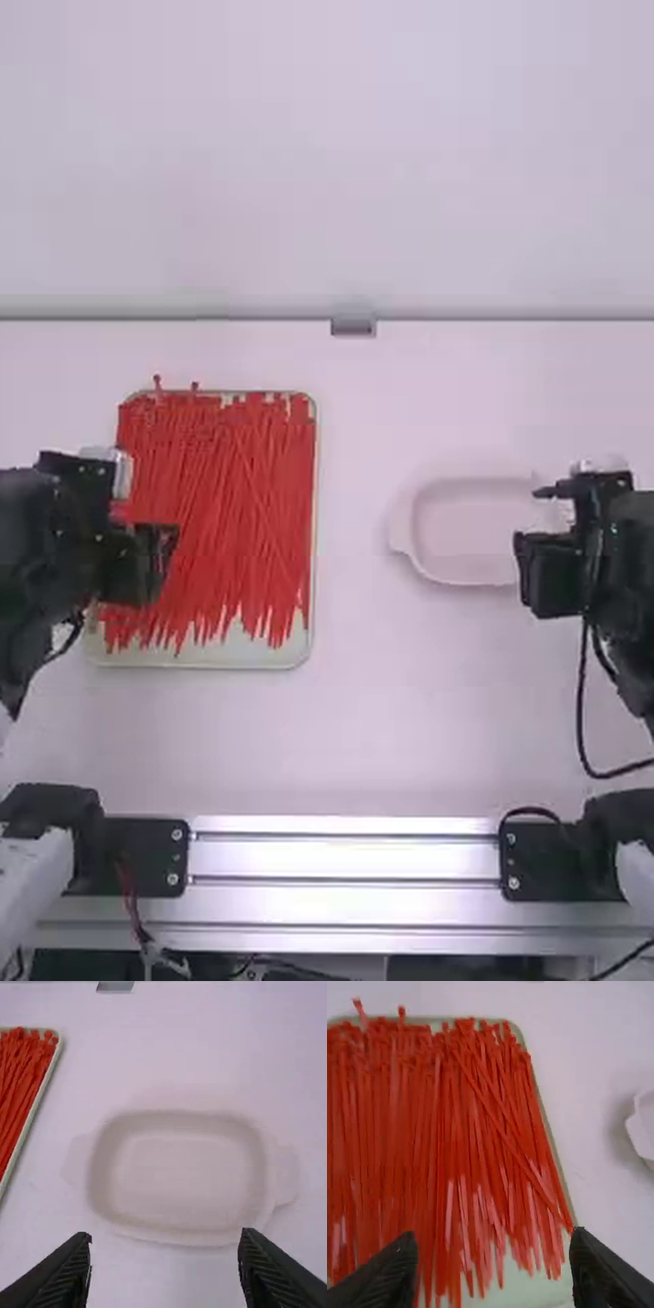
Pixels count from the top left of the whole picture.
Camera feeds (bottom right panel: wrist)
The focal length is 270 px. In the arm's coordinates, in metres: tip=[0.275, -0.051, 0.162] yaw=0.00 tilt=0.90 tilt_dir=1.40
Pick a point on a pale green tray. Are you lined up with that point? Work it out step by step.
Pale green tray: at (548, 1296)
Spot straight below the gripper: (455, 1259)
Offset right in the image ≈ 0.100 m
Offset up in the image ≈ -0.035 m
Image right, in the arm's axes = (cos(yaw), sin(yaw)) = (cos(0.00), sin(0.00)) = (1.000, 0.000)
Image up, in the arm's axes = (-sin(yaw), cos(yaw)) = (0.000, 1.000)
Move = offset right * image right + offset up * image up = 0.100 * (1.000, 0.000) + (-0.035) * (0.000, 1.000) = (0.100, -0.035) m
New position = tip + move = (0.275, -0.051) + (0.100, -0.035) = (0.375, -0.086) m
Distance to move = sqrt(0.100^2 + (-0.035)^2) = 0.106 m
Lined up (within 0.02 m)? 0.106 >= 0.02, so no
